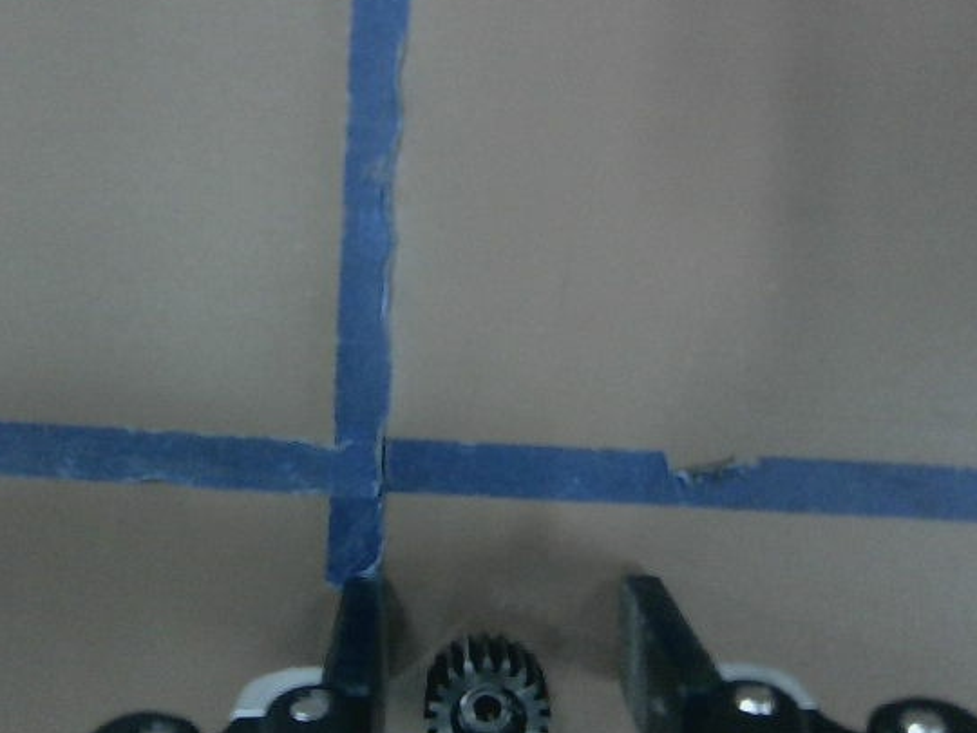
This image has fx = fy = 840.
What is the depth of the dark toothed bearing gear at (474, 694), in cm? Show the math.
Actual size ≈ 2.1 cm
Endpoints: (426, 694), (547, 694)
Apparent size = 547 - 426 = 121 px
Depth = focal length * actual size / apparent size = 840 * 2.1 / 121 = 14.6 cm
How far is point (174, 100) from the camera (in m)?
0.147
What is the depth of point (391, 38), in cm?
14.6
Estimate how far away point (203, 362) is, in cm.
15.1
